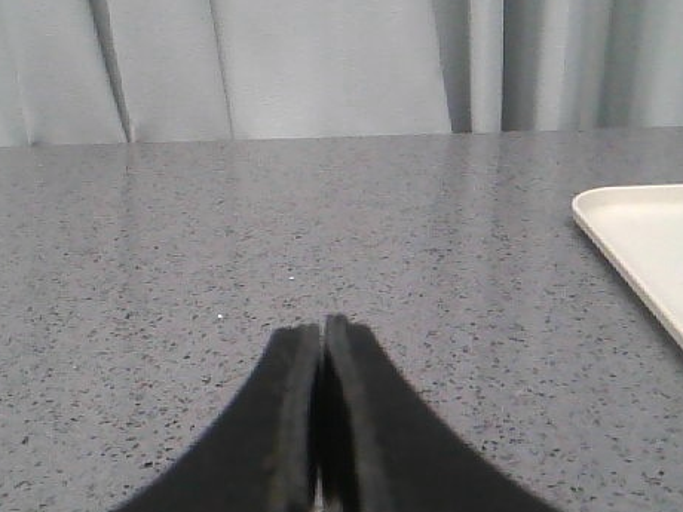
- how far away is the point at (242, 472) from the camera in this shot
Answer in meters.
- 0.072 meters or so.
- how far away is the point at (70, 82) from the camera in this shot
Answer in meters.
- 0.594 meters or so.
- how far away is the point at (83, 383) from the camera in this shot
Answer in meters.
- 0.293 meters or so.
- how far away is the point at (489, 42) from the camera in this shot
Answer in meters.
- 0.601 meters or so.
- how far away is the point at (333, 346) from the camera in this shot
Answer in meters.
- 0.108 meters or so.
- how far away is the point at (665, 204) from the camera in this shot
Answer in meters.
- 0.444 meters or so.
